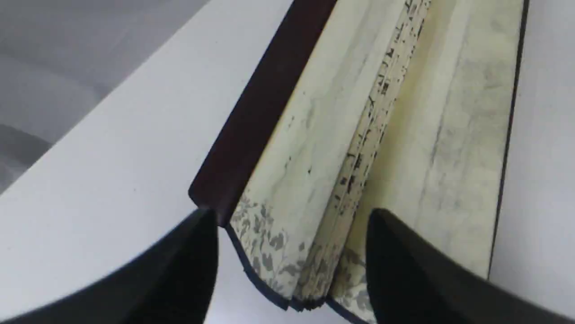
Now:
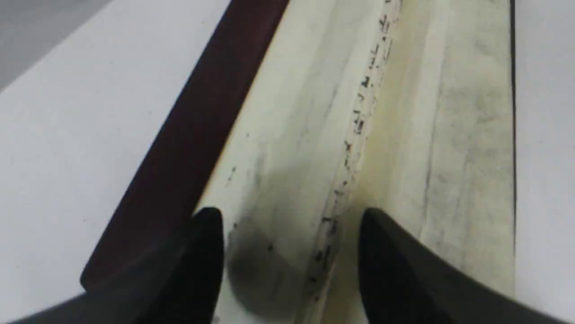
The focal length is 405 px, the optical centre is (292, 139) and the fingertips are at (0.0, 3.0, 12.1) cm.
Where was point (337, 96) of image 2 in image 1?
[366, 63]
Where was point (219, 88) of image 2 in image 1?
[285, 58]
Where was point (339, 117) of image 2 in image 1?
[366, 79]
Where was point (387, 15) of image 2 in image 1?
[413, 0]
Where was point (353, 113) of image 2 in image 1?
[377, 76]
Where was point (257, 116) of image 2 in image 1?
[312, 79]
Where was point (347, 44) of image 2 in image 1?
[378, 21]
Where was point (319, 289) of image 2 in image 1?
[343, 206]
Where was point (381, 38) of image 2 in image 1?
[407, 18]
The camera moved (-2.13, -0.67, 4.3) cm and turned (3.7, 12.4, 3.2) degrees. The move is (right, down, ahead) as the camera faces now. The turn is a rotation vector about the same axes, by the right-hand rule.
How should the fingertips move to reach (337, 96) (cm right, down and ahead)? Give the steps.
Same point in image 1: (366, 63)
Lens distortion: small
Without the rotation = (366, 63) rotated by (-3.7, -12.4, -3.2) degrees = (274, 89)
Disparity in x = 274 − 337 = -63 px
Pixels from centre = 274 − 292 = -18 px
Depth = (focal length × move right − pixels from centre × move ahead) ÷ disparity = (405 × (-2.13) − (-18) × 4.3) ÷ (-63) = (-862.65 − (-77.4)) ÷ (-63) = -785.25 ÷ (-63) = 12.5 cm
Right of the camera = (x − centre x) × depth ÷ focal length = (337 − 292) × 12.5 ÷ 405 = 1.4 cm
Down from the camera = (y − centre y) × depth ÷ focal length = (96 − 139) × 12.5 ÷ 405 = -1.3 cm
From the fingertips = (right, down, depth) − fingertips = (1.4, -1.3, 12.5) − (0.0, 3.0, 12.1) = (1.4, -4.3, 0.4) cm
Between the fingers? no
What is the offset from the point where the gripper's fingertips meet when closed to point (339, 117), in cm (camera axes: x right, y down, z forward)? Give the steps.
Same point in image 1: (366, 79)
Lens distortion: small
Without the rotation = (366, 79) rotated by (-3.7, -12.4, -3.2) degrees = (275, 105)
Disparity in x = 275 − 339 = -64 px
Pixels from centre = 275 − 292 = -17 px
Depth = (focal length × move right − pixels from centre × move ahead) ÷ disparity = (405 × (-2.13) − (-17) × 4.3) ÷ (-64) = (-862.65 − (-73.1)) ÷ (-64) = -789.55 ÷ (-64) = 12.3 cm
Right of the camera = (x − centre x) × depth ÷ focal length = (339 − 292) × 12.3 ÷ 405 = 1.4 cm
Down from the camera = (y − centre y) × depth ÷ focal length = (117 − 139) × 12.3 ÷ 405 = -0.7 cm
From the fingertips = (right, down, depth) − fingertips = (1.4, -0.7, 12.3) − (0.0, 3.0, 12.1) = (1.4, -3.7, 0.2) cm
Between the fingers? no
